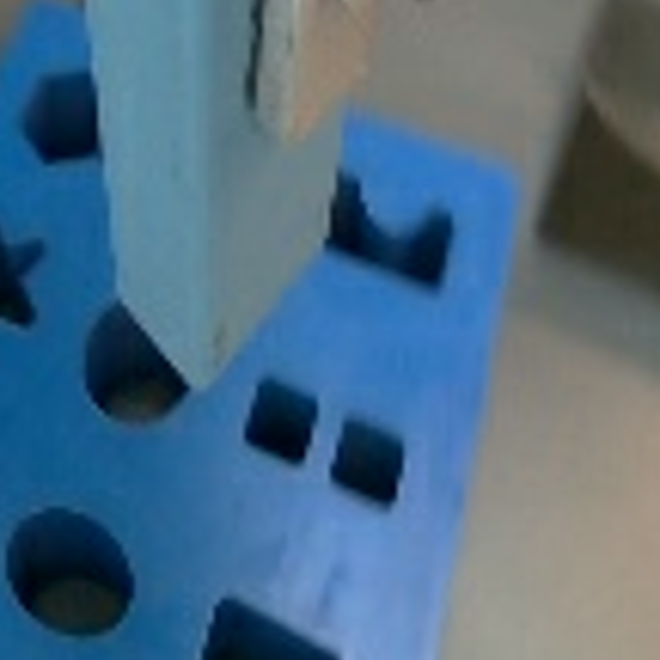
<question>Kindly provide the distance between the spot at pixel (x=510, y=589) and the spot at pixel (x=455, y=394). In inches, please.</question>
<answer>2.6 in</answer>
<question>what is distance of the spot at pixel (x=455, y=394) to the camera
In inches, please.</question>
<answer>14.4 in</answer>
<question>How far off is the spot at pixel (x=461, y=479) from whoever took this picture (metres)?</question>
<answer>0.353 m</answer>
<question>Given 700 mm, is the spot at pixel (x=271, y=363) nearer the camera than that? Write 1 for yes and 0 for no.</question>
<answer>1</answer>
